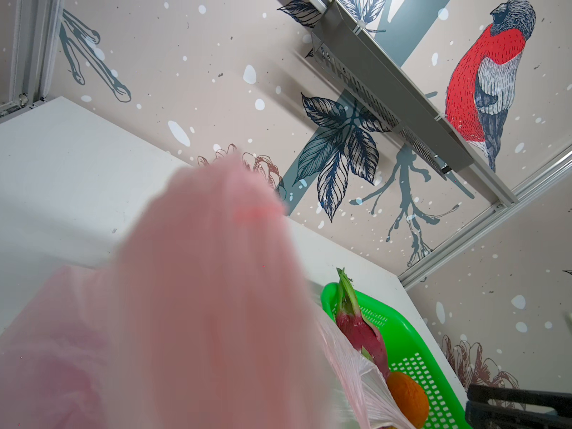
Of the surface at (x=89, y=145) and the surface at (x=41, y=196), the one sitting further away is the surface at (x=89, y=145).
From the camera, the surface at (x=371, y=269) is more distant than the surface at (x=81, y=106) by 40.2 cm.
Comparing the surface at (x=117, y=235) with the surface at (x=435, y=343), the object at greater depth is the surface at (x=435, y=343).
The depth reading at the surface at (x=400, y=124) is 46.1 cm.
